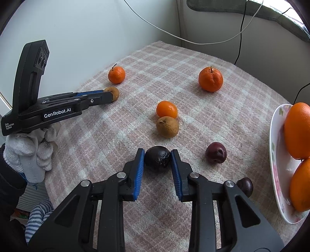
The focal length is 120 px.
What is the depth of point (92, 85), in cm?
24.3
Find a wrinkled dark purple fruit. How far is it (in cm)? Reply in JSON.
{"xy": [157, 159], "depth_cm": 10.8}
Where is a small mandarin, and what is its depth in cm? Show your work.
Position in the image: (166, 109)
Endpoints: (156, 108), (177, 110)
Size in pixels = √((177 − 156)² + (110 − 108)²) = 21 px
Physical size ≈ 2.7 cm
Distance from the camera = focal length × physical size / size in pixels = 120 × 2.7 / 21 = 15.4 cm
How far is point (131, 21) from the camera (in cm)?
24.6
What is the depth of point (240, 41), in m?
0.22
